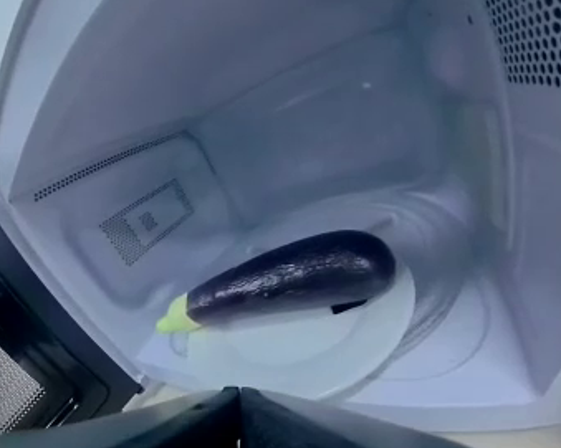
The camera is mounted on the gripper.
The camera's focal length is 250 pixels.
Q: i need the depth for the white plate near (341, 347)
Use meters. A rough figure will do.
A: That's 0.14m.
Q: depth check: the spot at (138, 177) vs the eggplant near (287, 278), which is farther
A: Probably the spot at (138, 177).
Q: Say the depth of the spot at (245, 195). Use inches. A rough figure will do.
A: The depth is 15in.
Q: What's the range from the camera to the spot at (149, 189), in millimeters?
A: Around 264mm.
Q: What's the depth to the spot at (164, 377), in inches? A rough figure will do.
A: Somewhere near 7in.
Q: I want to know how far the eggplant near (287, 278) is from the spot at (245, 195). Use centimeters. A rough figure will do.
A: About 24cm, straight-line.
